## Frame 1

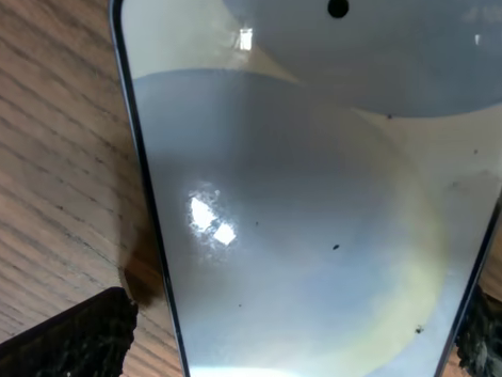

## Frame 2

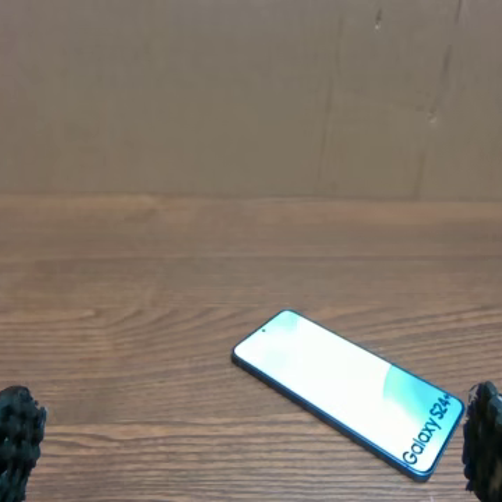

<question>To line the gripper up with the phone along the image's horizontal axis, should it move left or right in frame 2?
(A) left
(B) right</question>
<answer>B</answer>
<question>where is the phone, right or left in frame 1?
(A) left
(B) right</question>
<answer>B</answer>
